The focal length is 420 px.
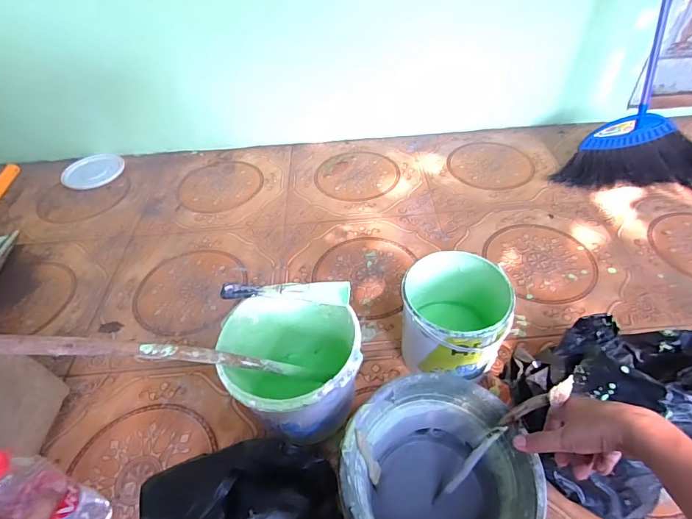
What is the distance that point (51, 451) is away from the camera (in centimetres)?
74.3

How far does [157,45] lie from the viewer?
1.338 m

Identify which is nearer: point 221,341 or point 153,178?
point 221,341

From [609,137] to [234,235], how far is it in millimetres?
1059

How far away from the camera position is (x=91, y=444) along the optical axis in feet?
2.440

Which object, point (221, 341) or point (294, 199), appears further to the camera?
point (294, 199)

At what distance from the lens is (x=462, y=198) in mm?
1139

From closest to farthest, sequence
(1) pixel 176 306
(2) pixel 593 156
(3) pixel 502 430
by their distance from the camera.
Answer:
(3) pixel 502 430, (1) pixel 176 306, (2) pixel 593 156

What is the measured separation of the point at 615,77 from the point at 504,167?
470mm

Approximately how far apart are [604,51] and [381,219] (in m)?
0.845

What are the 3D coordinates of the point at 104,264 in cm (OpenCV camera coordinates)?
(-58.0, 1.2, 103.7)

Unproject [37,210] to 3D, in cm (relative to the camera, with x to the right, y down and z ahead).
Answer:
(-85.9, -13.7, 120.9)

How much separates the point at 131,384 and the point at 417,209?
0.765m

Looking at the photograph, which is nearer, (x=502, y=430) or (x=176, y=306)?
(x=502, y=430)

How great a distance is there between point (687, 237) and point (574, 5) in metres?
0.707

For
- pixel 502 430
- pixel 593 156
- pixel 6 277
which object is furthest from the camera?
pixel 593 156

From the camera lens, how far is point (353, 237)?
41.54 inches

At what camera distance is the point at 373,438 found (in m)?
0.601

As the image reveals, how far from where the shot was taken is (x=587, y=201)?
3.578 feet

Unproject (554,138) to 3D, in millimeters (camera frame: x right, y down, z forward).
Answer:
(674, -389, 1327)

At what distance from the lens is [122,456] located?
722 millimetres

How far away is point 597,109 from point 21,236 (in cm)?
172.4

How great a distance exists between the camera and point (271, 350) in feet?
2.498
